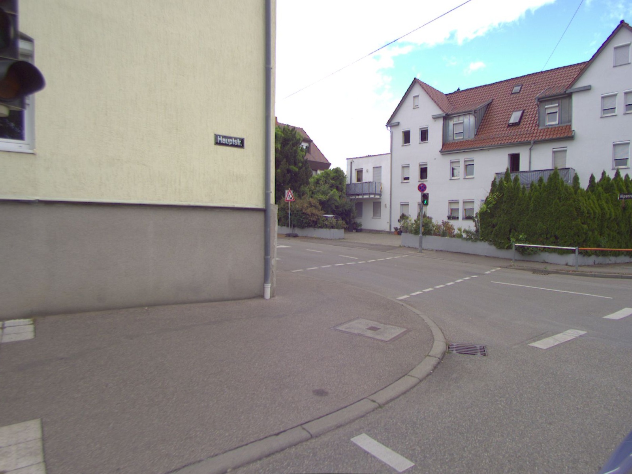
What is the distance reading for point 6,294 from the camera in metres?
5.20

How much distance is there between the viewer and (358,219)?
35.6 meters

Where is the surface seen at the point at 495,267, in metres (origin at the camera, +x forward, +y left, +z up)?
(13.97, -6.53, -1.07)

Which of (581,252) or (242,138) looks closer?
(242,138)

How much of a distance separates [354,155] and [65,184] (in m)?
31.7

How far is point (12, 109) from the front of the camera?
8.23 ft

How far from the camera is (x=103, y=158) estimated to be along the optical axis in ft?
18.9

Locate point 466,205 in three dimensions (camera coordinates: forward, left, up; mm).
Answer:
(28315, -11055, 2193)

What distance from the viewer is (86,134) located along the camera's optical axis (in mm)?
5650

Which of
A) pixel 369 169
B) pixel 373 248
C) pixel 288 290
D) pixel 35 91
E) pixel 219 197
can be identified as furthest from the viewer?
pixel 369 169

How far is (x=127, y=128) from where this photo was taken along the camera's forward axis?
5944mm

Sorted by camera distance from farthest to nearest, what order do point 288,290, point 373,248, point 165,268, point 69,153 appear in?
1. point 373,248
2. point 288,290
3. point 165,268
4. point 69,153

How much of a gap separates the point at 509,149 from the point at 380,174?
1085cm

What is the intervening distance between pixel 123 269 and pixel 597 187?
18474mm

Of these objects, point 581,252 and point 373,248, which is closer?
point 581,252

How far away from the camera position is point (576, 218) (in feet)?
48.0

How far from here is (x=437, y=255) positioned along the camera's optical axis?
55.4 feet

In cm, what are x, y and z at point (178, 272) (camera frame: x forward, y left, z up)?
(640, 220, -55)

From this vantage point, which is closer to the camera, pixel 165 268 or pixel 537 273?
pixel 165 268

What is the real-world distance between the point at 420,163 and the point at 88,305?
28.5 meters

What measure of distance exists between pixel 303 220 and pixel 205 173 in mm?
18564

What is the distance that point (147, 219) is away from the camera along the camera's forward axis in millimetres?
6078

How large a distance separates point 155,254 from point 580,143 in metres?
25.7
